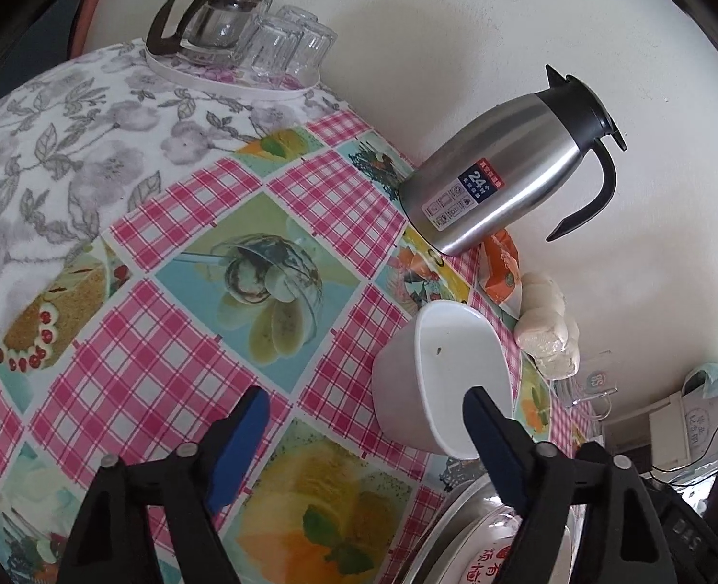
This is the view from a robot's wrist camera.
Q: How far away from the viewer does the white squarish bowl @ x=432, y=366 sit? [inches] Roughly is fine. Tell me briefly.
A: Depth: 10 inches.
Q: Calculate the distance from the white squarish bowl @ x=432, y=366 to the point at x=329, y=177. [inches] Roughly is fine. Answer in a sentence.
A: I'd say 8 inches.
Q: Is the point at x=255, y=525 nearer to the camera than the point at x=408, y=140, or the other way round? Answer in a sentence.
A: The point at x=255, y=525 is closer.
Q: Guess how far the point at x=414, y=209 is from the lens. [inches] Roughly is fine. Tell me briefly.
A: Looks like 13 inches.
Q: Is the point at x=408, y=199 out past 30 inches from the camera?
A: No.
Q: the depth at the point at x=356, y=86? [inches] Roughly is fine. Tell me briefly.
A: Around 16 inches.
